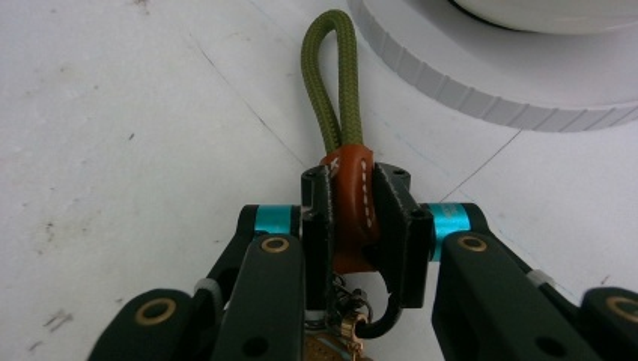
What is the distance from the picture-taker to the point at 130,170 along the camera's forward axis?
0.423 ft

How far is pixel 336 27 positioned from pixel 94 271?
125mm

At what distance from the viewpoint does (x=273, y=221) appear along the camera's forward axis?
82 millimetres

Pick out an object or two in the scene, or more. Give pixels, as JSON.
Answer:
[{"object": "green cord keyring", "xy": [336, 83]}]

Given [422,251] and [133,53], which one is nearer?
[422,251]

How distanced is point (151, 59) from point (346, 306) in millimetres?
136

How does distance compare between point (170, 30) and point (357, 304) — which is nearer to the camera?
point (357, 304)

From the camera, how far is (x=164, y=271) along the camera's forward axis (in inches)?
4.54

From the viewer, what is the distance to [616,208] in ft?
0.389

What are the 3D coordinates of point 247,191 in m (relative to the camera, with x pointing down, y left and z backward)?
(0.005, 0.027, -0.125)

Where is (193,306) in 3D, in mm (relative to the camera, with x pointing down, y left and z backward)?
(22, 22, -57)

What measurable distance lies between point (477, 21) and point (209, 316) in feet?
0.467

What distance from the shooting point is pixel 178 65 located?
14.6cm

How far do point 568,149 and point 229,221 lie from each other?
0.437 feet

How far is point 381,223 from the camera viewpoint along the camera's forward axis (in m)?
0.087

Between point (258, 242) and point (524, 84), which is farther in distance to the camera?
point (524, 84)

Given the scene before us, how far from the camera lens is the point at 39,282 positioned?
11.5 centimetres

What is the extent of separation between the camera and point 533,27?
0.111m
